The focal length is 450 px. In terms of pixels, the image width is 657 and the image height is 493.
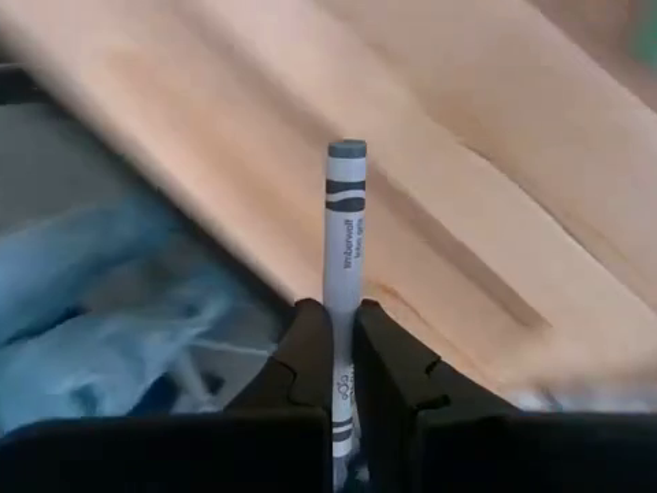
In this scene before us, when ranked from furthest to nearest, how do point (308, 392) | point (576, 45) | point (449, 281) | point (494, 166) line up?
point (449, 281) > point (494, 166) > point (576, 45) > point (308, 392)

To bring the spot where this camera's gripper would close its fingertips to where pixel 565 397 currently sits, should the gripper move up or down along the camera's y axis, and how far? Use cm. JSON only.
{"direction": "down", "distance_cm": 5.7}

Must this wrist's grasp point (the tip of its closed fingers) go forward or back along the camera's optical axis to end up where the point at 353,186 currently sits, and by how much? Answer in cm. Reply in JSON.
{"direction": "back", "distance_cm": 1.8}

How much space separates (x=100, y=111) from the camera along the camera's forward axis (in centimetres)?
25.8

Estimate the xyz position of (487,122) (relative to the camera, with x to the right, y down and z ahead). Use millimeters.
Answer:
(68, -53, 192)

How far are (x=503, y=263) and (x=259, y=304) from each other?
0.465 ft

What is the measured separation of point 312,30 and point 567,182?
0.130 meters

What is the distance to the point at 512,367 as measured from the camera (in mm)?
231

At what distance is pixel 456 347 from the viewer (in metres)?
0.240

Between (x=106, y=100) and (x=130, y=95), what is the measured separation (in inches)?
0.76

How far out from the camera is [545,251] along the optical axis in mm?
205

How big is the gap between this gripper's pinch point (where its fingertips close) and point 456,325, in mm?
141

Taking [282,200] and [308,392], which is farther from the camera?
[282,200]

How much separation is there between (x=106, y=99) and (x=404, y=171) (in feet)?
0.586

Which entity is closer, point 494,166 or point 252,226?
point 494,166

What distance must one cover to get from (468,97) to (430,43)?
2.8 centimetres

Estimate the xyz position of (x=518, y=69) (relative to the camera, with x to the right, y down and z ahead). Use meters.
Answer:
(0.076, -0.071, 0.181)

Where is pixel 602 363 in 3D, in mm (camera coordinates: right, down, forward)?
(129, 55, 213)

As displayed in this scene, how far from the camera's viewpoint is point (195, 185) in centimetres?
25.6

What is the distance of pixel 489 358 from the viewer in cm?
23.6

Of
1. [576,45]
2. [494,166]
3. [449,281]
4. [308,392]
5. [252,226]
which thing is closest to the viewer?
[308,392]

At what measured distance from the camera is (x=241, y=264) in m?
0.267

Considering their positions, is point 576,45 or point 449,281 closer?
point 576,45

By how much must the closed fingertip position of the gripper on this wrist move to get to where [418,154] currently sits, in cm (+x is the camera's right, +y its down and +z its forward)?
(3.6, -6.1, 9.7)

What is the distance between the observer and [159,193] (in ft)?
0.876

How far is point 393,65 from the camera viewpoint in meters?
0.196

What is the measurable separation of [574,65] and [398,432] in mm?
168
